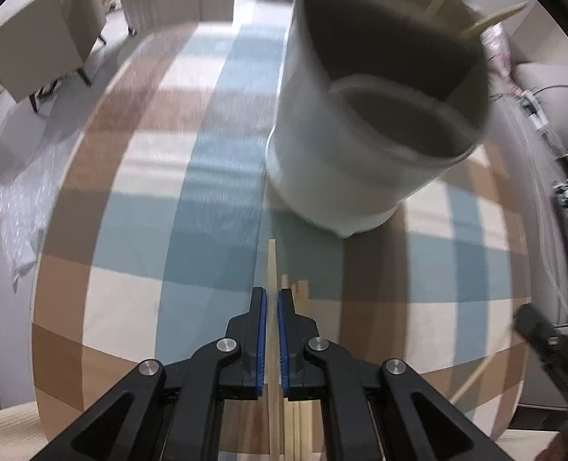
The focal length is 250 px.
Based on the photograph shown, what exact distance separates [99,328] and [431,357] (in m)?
0.294

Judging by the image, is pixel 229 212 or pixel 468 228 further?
pixel 468 228

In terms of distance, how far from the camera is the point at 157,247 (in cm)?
17.6

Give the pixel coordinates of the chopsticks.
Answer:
(272, 267)

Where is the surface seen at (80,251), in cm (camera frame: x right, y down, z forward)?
(-17.5, 1.7, 16.1)

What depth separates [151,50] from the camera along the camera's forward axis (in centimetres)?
24.6

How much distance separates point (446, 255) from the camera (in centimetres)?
21.9

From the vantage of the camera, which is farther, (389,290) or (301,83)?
(389,290)

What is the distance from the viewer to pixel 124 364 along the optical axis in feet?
0.468

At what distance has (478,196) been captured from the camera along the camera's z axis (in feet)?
0.846

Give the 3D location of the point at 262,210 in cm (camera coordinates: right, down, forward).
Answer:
(-1.7, -1.6, 20.0)

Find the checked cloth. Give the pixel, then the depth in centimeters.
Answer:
(129, 210), 18.0 centimeters

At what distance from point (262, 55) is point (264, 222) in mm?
233

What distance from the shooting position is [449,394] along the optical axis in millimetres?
175

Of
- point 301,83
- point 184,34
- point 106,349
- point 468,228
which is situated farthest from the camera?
point 184,34

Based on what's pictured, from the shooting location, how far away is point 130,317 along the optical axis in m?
0.156

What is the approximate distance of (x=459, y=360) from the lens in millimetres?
188

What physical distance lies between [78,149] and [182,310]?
206mm

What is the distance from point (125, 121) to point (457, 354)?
0.425 m
